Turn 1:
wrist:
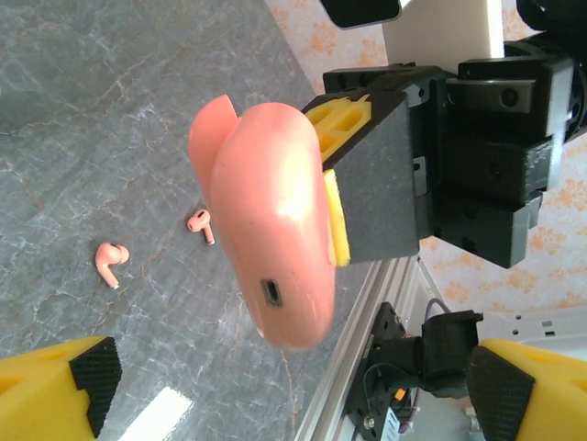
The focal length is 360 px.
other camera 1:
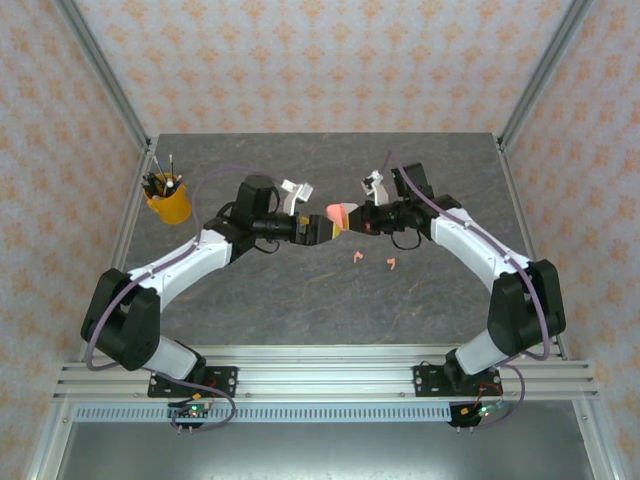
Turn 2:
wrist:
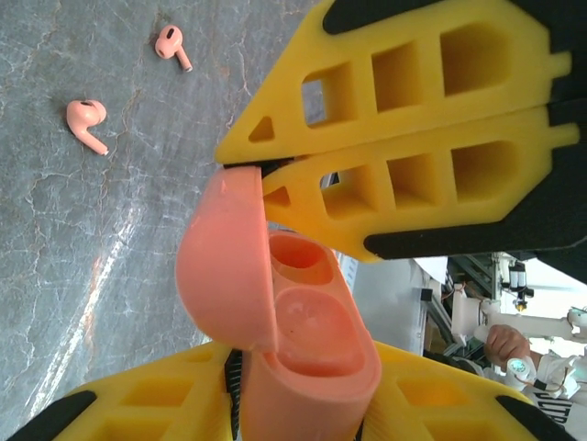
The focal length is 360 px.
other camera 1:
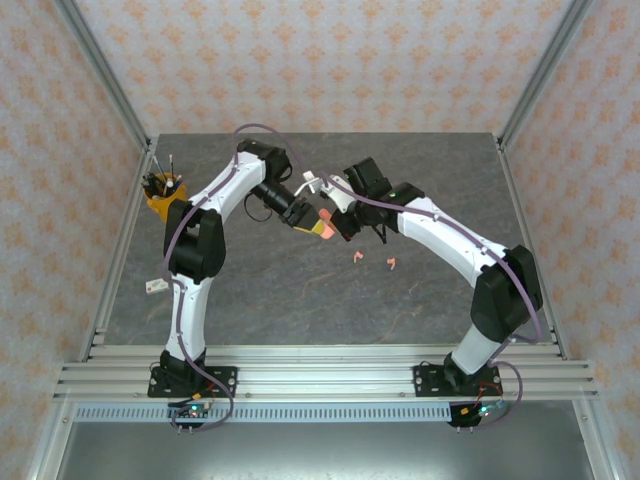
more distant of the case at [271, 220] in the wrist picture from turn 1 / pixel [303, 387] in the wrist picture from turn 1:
Pixel [303, 387] in the wrist picture from turn 1
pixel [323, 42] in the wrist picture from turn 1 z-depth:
632mm
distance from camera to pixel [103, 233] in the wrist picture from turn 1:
265mm
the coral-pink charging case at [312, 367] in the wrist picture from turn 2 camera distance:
61mm
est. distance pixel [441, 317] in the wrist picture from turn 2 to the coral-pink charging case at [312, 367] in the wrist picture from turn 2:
992mm
